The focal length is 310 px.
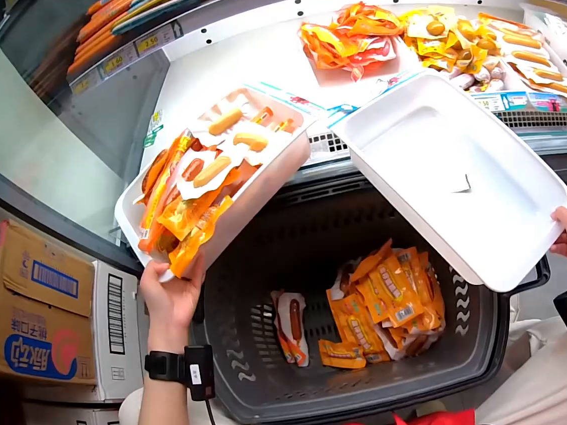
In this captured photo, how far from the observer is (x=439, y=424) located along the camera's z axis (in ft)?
1.060

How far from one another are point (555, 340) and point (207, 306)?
0.597m

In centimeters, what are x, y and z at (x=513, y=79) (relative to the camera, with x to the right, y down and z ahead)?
(46.5, -31.9, 49.1)

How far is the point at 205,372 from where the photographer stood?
0.333m

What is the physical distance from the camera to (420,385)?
34.9 centimetres

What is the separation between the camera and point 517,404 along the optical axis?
0.892 ft

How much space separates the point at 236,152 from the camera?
456 mm

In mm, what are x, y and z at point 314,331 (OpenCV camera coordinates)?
(70, 299, 739)

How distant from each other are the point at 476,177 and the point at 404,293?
0.280 metres

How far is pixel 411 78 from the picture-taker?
0.436 metres

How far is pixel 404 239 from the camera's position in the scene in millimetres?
647

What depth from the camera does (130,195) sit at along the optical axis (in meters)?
0.492

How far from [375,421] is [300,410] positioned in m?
0.164

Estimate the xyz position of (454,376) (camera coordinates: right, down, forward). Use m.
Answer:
(0.233, 0.231, 0.341)

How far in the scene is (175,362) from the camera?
344mm
